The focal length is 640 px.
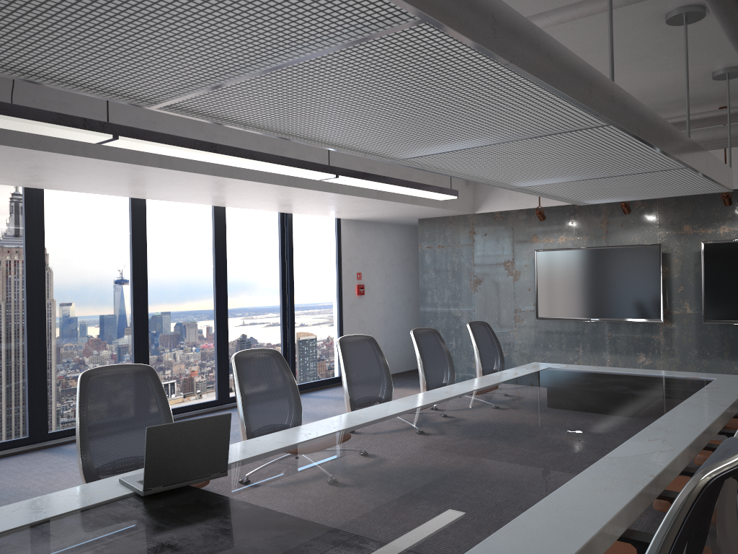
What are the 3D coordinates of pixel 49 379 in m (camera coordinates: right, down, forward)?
(-3.22, 1.03, 6.43)

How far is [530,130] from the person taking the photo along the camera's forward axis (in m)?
3.22

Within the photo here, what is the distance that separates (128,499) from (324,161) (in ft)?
15.9

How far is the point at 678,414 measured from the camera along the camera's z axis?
3.76 meters

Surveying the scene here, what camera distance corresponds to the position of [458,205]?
9029 millimetres

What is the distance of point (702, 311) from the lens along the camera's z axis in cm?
754

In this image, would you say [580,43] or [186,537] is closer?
[186,537]

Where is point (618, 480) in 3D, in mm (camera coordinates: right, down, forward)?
(1004, 816, 2570)

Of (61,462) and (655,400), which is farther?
(61,462)

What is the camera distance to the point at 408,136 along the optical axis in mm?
3302

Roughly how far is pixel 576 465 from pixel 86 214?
5.77 meters

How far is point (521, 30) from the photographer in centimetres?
222

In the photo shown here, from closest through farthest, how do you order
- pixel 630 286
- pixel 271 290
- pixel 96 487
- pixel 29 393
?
pixel 96 487 → pixel 29 393 → pixel 630 286 → pixel 271 290

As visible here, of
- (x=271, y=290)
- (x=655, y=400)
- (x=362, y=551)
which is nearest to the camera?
(x=362, y=551)

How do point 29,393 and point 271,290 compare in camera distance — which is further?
point 271,290

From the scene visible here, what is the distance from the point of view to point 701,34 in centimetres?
474

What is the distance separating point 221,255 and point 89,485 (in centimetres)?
566

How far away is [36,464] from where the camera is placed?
5745 mm

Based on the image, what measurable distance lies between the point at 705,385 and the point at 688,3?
106 inches

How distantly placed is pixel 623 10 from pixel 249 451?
368 centimetres

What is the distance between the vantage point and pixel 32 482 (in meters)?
5.19

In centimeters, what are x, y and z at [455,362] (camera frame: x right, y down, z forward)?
(130, 129, 963)

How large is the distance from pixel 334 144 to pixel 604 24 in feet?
7.84
